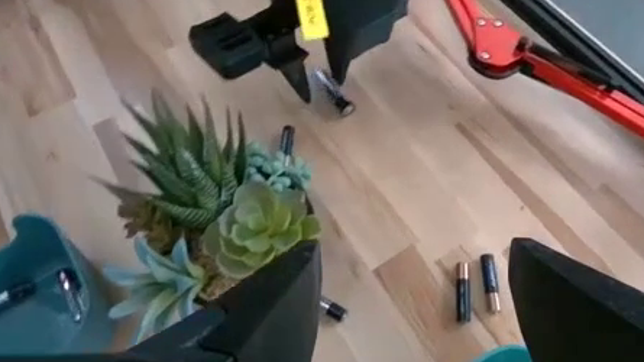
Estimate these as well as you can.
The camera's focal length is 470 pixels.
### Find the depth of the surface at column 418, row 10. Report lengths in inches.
18.8 in

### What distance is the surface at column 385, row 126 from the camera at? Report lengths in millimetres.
414 mm

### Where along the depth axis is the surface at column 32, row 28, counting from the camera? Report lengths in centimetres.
50.9 cm

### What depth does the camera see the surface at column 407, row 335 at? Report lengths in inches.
13.1 in

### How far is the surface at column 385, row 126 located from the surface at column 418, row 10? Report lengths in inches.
5.9 in

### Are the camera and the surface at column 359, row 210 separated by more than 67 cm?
no

